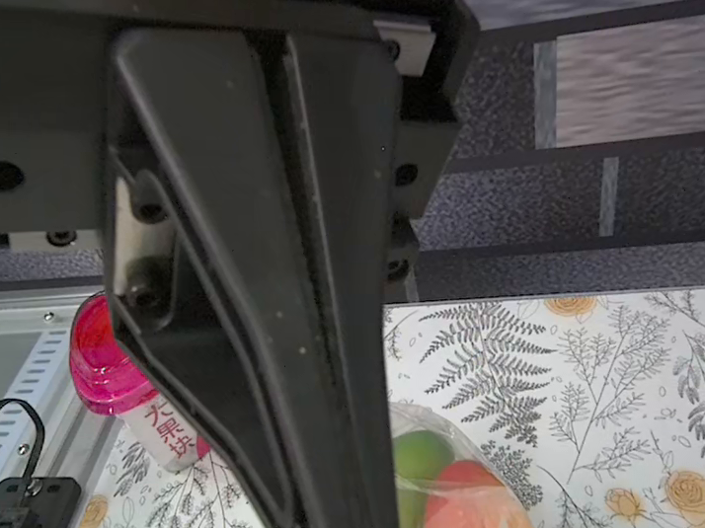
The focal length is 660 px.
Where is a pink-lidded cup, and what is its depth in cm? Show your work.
Location: (115, 389)
Edge pixels: (74, 320), (176, 470)
Span in the image = √((176 - 74)² + (470 - 320)²) = 181 px
Actual span ≈ 12.1 cm
Depth = focal length × actual span / span in the image = 660 × 12.1 / 181 = 44.1 cm
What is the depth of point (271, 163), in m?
0.096
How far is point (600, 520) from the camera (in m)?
0.401
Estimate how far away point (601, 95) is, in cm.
46.8
